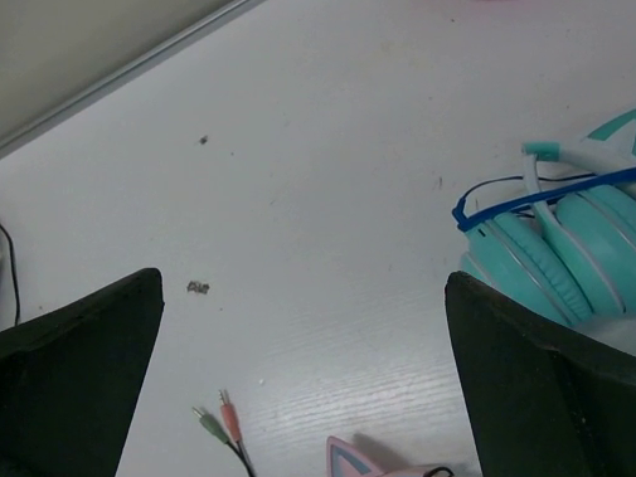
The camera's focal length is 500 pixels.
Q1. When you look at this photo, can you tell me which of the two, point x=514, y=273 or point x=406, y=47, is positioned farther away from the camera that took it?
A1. Point x=406, y=47

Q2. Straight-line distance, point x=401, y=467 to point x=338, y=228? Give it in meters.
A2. 0.200 m

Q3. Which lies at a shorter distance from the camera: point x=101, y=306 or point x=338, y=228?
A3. Point x=101, y=306

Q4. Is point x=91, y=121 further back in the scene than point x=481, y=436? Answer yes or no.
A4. Yes

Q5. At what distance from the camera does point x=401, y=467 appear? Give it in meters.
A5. 0.375 m

